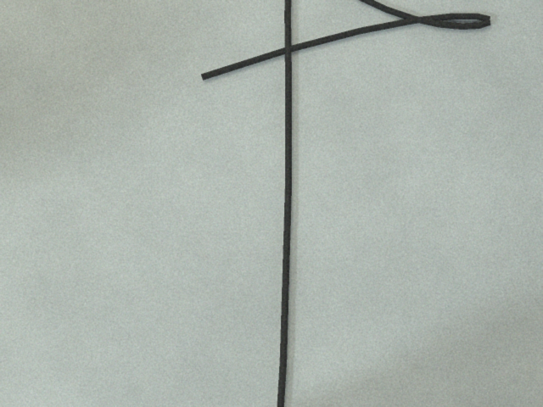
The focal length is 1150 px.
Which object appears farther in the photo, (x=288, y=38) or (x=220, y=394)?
(x=288, y=38)

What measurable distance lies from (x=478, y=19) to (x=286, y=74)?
0.306 feet

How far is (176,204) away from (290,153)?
0.181 feet

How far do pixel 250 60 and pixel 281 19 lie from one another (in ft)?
0.085

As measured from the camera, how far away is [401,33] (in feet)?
1.731

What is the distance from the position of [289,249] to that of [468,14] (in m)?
0.138

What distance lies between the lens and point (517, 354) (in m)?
0.491

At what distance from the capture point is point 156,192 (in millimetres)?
504

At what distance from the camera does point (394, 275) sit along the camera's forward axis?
49.8 centimetres

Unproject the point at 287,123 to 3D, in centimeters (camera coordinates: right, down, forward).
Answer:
(0.7, -3.6, 51.1)

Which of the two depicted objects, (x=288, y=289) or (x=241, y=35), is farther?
(x=241, y=35)

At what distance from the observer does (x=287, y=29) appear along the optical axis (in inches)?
20.58

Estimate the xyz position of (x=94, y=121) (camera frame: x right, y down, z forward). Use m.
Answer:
(-0.079, -0.036, 0.511)

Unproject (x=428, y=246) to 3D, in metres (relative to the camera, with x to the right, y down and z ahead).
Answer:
(0.069, 0.019, 0.502)

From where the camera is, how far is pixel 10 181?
502mm

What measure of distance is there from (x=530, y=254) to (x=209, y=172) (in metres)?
0.145

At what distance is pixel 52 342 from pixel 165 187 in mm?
82

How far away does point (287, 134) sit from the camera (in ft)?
1.673

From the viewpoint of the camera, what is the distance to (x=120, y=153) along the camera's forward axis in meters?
0.508

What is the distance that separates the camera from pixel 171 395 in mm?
481
